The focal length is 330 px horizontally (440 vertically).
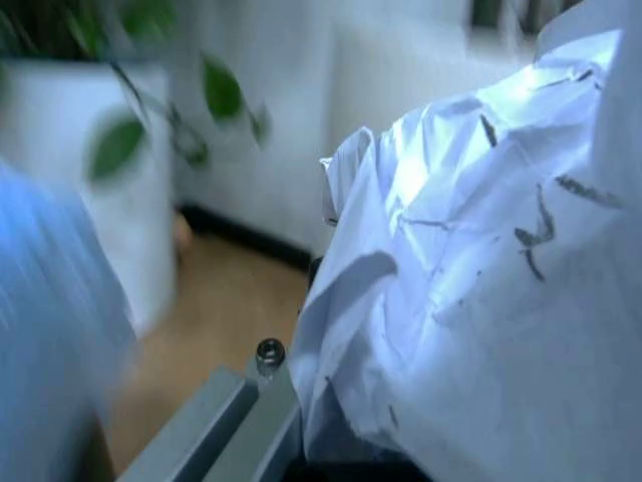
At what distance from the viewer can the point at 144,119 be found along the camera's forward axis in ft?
1.826

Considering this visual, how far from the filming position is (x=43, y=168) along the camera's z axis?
0.490 metres

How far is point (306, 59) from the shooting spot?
2.600 feet

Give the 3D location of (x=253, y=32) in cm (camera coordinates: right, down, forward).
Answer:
(-16.8, -41.0, 83.3)

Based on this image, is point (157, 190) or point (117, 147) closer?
point (117, 147)

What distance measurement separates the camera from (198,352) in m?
0.709

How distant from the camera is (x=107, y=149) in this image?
420 millimetres

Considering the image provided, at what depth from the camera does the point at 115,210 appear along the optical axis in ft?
1.879

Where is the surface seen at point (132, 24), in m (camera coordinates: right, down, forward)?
(-0.268, -0.238, 0.461)

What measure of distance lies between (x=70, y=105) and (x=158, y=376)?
1.312 ft

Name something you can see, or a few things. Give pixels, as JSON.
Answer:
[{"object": "crumpled white paper", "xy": [471, 261]}]

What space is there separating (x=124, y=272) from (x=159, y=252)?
77 millimetres

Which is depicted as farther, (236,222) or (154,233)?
(236,222)

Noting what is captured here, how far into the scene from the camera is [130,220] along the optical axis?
599 mm

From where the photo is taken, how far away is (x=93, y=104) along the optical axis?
0.496 m

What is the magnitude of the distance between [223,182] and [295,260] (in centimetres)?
29.1

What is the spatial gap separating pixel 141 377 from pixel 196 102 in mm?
602
